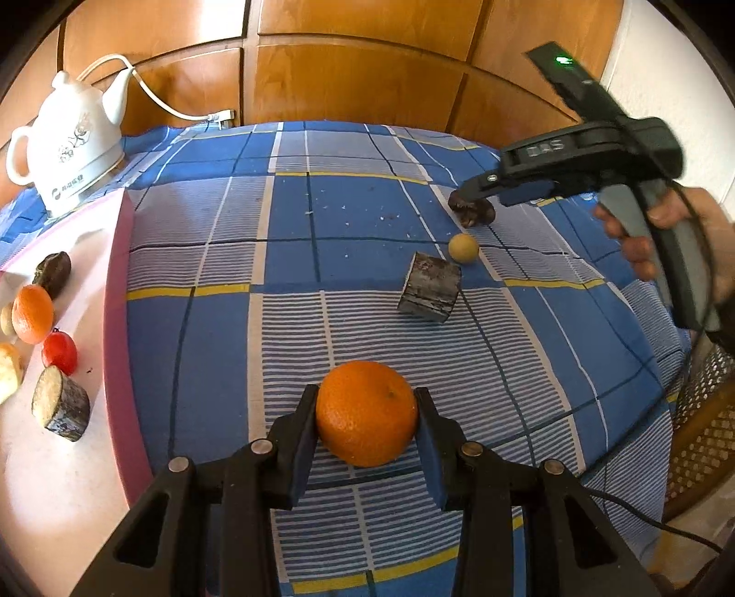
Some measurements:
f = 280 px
With focus locked on the round orange fruit at pixel (366, 412), does the grey bark-covered block at pixel (430, 290) sit behind the focus or in front of the focus?
=> behind the focus
If your eyes travel down the frame, which of the small yellow ball-shaped fruit at pixel (463, 248) or the round orange fruit at pixel (366, 412) is the final one they meet?
=> the round orange fruit
With fake shallow focus locked on the nearest part of the scene, which of the small yellow ball-shaped fruit at pixel (463, 248) or the round orange fruit at pixel (366, 412) would look crisper?
=> the round orange fruit
